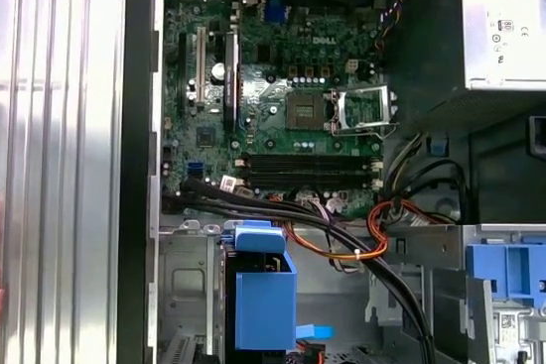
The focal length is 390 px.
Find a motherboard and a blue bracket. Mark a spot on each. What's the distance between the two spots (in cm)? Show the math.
Motherboard: pixel (262, 75), depth ≈ 44.1 cm
Blue bracket: pixel (513, 266), depth ≈ 28.1 cm
Gap across the image ≈ 25.6 cm
Depth gap = 44.1 − 28.1 = 16.0 cm
Straight-line distance = √(gap across the image² + depth gap²) = √(25.6² + 16.0²) = 30.2 cm
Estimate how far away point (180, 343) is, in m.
0.40
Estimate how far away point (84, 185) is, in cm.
44.8
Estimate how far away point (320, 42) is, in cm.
44.4
